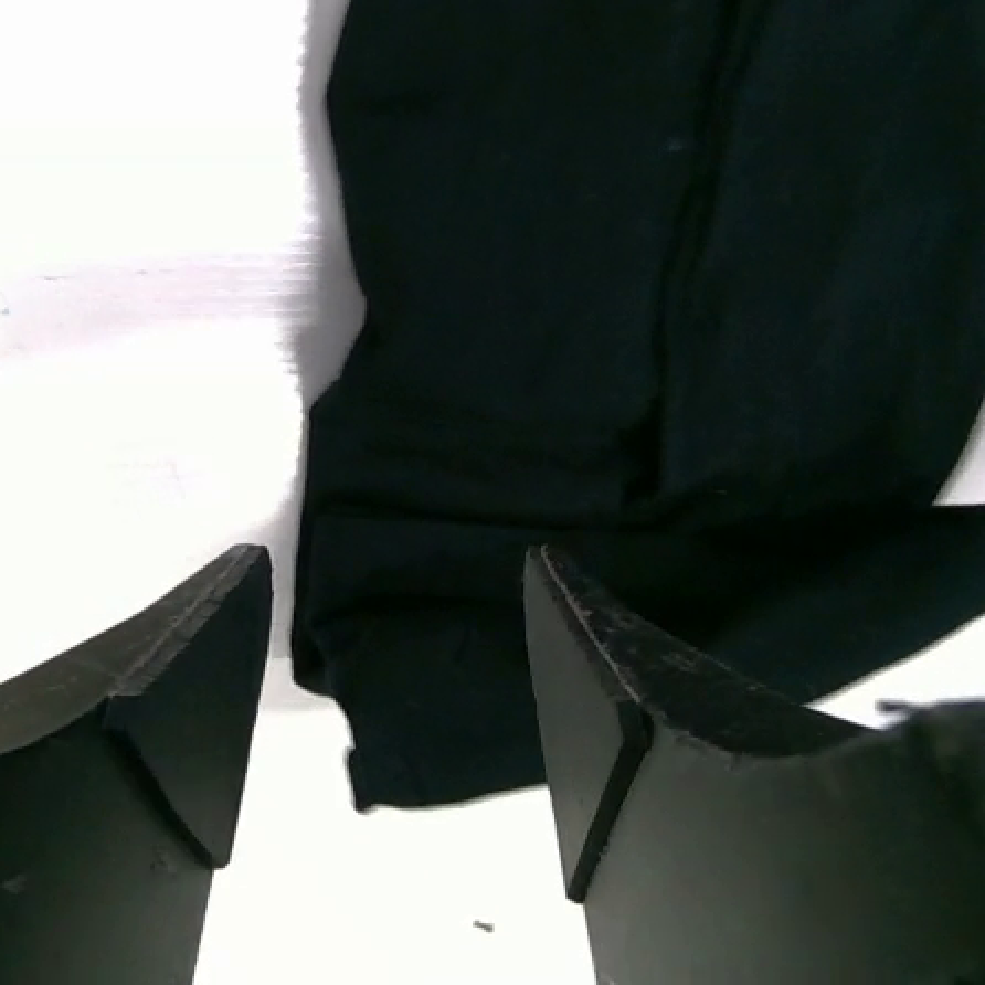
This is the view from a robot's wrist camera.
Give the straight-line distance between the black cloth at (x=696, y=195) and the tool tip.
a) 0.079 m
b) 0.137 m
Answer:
b) 0.137 m
